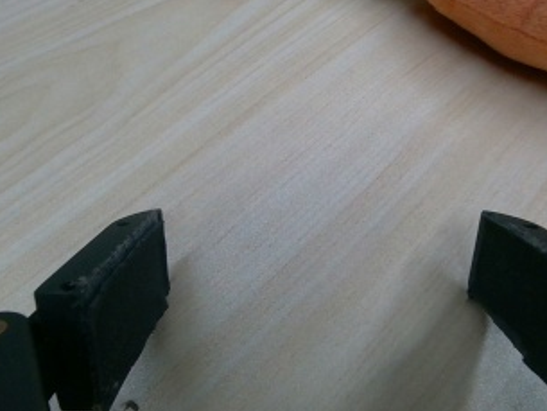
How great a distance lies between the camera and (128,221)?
85 millimetres

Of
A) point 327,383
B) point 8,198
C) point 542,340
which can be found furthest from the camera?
point 8,198

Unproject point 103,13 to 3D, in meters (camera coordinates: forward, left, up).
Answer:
(0.162, 0.070, 0.079)

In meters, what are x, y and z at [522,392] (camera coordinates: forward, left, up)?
(0.093, -0.061, -0.046)

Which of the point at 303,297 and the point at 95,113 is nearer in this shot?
the point at 303,297

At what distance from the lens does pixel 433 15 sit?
0.516ft

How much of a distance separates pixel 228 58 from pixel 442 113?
0.081 m

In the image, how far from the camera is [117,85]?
143 mm

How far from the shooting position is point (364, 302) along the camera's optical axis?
0.104m

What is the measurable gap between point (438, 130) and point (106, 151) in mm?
111

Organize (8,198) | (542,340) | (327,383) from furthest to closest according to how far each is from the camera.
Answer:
(8,198), (327,383), (542,340)

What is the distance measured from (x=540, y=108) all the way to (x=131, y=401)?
15.7 cm

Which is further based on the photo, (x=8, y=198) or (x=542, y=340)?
(x=8, y=198)

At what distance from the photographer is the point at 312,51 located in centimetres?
14.9

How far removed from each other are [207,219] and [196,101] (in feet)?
0.154

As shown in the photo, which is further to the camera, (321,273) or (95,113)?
(95,113)

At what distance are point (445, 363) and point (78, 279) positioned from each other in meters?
0.086

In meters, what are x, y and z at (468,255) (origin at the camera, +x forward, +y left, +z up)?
(0.109, -0.056, -0.014)

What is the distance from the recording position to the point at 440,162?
4.87 inches

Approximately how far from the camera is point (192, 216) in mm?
117

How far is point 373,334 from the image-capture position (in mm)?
100

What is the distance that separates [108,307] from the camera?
2.59 inches
